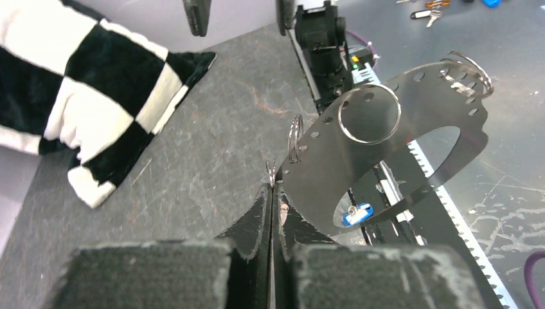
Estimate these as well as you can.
Let me know the depth of the spot at (337, 107). (in centimetres) Answer in a sentence.
Seen from the camera, the spot at (337, 107) lies at a depth of 15.0 cm.

Of the two, the spot at (459, 29) and the spot at (196, 223), which one is farther back? Answer in a sentence.
Between the spot at (459, 29) and the spot at (196, 223), the one lying at greater depth is the spot at (459, 29).

In this picture, how far from the camera is the spot at (112, 136) (centimetres)? Answer in a sentence.
The spot at (112, 136) lies at roughly 54.0 cm from the camera.

Could you check if the spot at (71, 237) is closer to the camera than 23 cm? (yes/no)
No.

